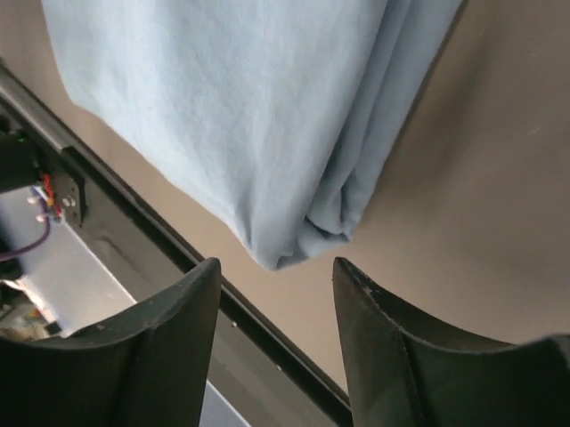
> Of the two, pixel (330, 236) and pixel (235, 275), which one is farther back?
pixel (235, 275)
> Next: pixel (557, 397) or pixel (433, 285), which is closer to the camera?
pixel (557, 397)
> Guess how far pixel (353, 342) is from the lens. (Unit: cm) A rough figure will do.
11
